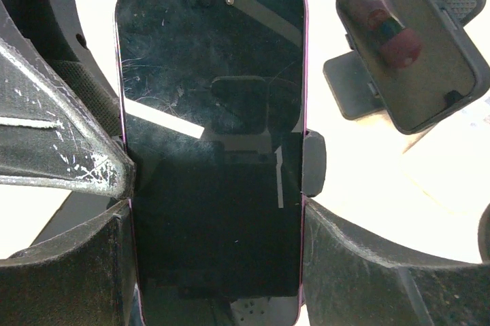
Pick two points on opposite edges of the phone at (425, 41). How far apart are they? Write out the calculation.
Actual size ~ 7.3 cm
Edges: (368, 71), (460, 23)
Size in the image = sqrt((460 - 368)**2 + (71 - 23)**2) = 104 px
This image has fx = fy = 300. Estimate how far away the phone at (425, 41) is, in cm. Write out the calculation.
Distance from the camera = focal length * actual size / size in the image = 300 * 7.3 / 104 = 21.1 cm
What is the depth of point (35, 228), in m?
0.343
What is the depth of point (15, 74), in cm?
10.6
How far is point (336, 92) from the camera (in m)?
0.299
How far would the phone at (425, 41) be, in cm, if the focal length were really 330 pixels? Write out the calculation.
Distance from the camera = focal length * actual size / size in the image = 330 * 7.3 / 104 = 23.2 cm
